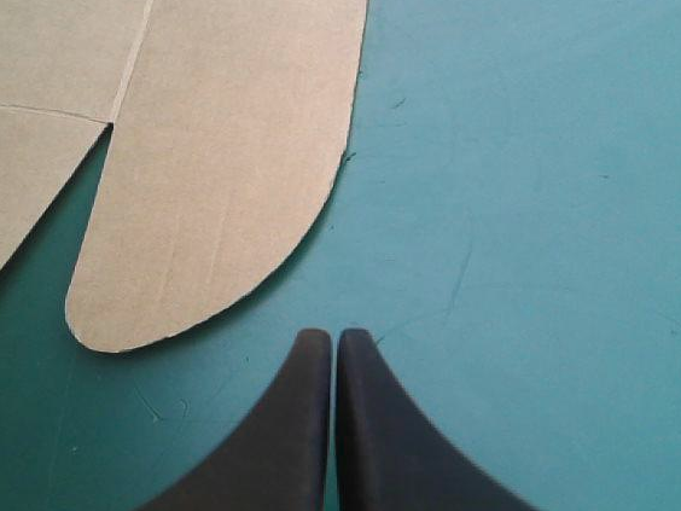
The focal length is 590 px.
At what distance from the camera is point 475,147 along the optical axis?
22.0 centimetres

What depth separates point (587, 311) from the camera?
0.195m

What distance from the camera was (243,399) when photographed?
0.627 ft

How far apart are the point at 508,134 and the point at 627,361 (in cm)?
8.8

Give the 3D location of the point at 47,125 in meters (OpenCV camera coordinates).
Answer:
(-0.114, -0.051, 0.228)

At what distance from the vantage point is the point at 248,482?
0.229 ft

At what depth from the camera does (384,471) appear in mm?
74

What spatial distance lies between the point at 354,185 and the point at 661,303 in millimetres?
106

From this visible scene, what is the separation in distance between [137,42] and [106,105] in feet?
0.104

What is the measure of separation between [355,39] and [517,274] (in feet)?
0.378

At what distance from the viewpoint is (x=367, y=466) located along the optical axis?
7.5 cm

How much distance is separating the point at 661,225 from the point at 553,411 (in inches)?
2.93

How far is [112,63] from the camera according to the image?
9.39 inches

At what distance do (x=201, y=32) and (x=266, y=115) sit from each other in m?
0.051

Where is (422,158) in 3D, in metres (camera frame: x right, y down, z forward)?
(0.030, -0.036, 0.218)

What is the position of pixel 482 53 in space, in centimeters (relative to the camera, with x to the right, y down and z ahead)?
(5.7, -8.1, 23.6)

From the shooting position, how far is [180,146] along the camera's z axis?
224mm

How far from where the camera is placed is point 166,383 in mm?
195
